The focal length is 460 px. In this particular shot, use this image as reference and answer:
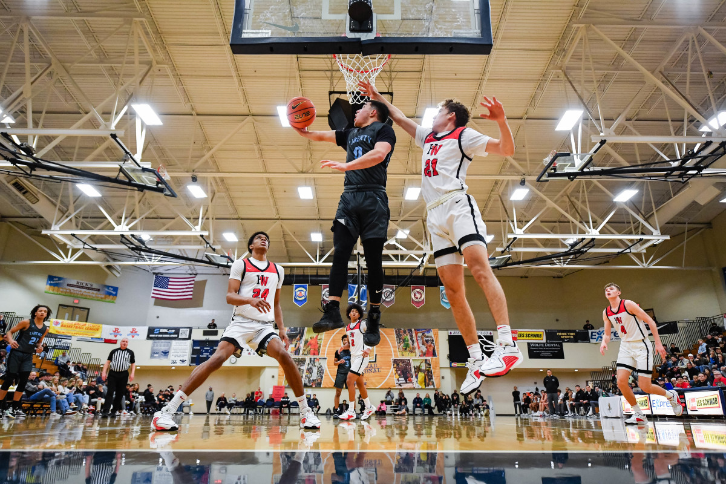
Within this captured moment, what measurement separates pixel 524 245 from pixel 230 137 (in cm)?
1603

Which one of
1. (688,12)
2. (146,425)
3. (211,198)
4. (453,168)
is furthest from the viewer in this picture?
(211,198)

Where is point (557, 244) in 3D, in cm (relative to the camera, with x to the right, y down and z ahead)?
(1005, 11, 2378)

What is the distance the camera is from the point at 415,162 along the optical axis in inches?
593

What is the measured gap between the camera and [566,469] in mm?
1784

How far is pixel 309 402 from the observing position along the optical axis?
20.3 m

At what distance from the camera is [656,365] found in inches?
617

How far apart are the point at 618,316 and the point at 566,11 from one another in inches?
284

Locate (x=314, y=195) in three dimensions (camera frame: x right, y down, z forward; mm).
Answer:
(-1929, -1881, 18469)

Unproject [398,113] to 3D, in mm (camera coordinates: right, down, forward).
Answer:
(313, -1117, 4000)

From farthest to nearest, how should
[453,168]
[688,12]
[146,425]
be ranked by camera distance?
[688,12] → [146,425] → [453,168]

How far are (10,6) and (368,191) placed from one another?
11.6m

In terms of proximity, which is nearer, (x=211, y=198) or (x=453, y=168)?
(x=453, y=168)

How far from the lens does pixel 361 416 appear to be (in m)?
8.41

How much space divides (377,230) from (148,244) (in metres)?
21.7

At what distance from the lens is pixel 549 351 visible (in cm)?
2398

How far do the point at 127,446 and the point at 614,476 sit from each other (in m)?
2.33

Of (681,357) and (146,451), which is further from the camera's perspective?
(681,357)

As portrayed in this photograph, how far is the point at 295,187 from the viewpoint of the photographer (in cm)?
1806

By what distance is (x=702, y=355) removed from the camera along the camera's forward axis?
49.4 feet

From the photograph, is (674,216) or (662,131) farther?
(674,216)

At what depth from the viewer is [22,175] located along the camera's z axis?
11.1 metres

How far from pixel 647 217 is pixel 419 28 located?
16752 mm
